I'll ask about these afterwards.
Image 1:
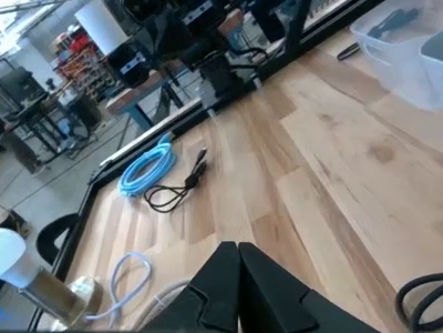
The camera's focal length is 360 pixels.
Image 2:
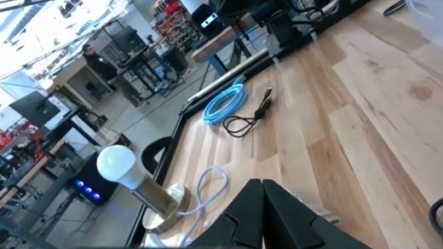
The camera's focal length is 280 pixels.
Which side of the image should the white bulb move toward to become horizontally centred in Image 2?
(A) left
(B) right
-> B
